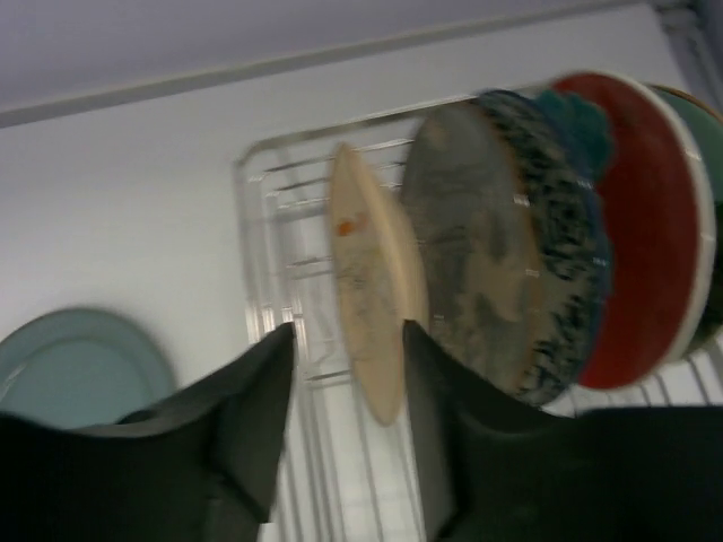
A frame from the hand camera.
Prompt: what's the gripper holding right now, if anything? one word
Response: Nothing

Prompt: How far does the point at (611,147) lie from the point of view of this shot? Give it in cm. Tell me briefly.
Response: The point at (611,147) sits 27.7 cm from the camera.

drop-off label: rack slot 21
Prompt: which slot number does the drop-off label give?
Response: Rack slot 21

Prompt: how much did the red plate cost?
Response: The photo can't show what the red plate cost.

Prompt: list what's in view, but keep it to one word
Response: Dishes

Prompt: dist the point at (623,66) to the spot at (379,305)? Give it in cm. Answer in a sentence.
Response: Measured point to point, the point at (623,66) and the spot at (379,305) are 40.7 cm apart.

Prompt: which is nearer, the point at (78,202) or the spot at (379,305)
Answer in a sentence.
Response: In the depth comparison of the point at (78,202) and the spot at (379,305), the closer one is the spot at (379,305).

